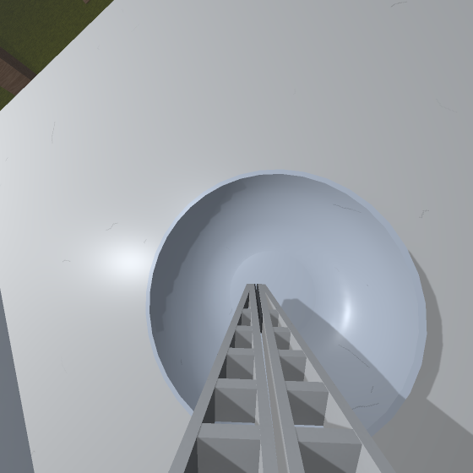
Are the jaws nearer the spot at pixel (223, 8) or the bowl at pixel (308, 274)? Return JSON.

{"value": "bowl at pixel (308, 274)"}

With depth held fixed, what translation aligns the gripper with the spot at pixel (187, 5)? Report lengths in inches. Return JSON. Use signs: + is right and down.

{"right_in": -2.8, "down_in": -9.8}

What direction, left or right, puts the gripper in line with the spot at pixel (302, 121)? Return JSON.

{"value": "right"}

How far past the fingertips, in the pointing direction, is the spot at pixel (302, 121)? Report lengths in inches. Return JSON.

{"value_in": 3.2}

